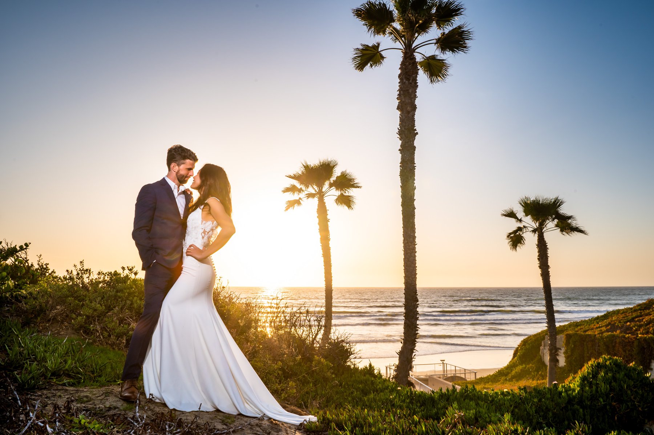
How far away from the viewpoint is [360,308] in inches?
2589

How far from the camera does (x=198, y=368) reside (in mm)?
4078

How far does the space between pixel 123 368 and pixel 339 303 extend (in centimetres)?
7356

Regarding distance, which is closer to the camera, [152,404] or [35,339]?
[152,404]

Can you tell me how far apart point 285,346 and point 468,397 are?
3510 millimetres

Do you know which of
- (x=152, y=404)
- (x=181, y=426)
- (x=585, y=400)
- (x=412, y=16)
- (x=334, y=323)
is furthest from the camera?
(x=334, y=323)

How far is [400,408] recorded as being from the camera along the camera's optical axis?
5148 millimetres

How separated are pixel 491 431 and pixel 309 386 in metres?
3.77

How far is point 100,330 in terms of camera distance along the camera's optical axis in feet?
23.3

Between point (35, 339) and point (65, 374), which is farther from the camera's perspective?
point (35, 339)

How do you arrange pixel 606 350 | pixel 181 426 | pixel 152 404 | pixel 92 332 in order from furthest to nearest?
pixel 606 350 → pixel 92 332 → pixel 152 404 → pixel 181 426

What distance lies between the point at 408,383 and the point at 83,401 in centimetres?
854

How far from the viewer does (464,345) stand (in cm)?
3769

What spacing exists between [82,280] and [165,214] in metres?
5.97

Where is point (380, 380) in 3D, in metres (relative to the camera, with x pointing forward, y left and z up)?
(7.09, -1.04, -3.13)

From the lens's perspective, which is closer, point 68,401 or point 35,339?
point 68,401

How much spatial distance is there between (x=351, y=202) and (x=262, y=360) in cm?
1442

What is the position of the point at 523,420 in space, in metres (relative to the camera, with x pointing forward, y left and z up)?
(4.61, -2.46, -2.53)

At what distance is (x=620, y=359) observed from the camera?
18.8 feet

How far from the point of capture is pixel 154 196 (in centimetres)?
440

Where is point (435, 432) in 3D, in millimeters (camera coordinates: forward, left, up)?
(3758, -1101, -2187)

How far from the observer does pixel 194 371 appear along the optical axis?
406 cm

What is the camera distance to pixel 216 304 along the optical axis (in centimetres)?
828
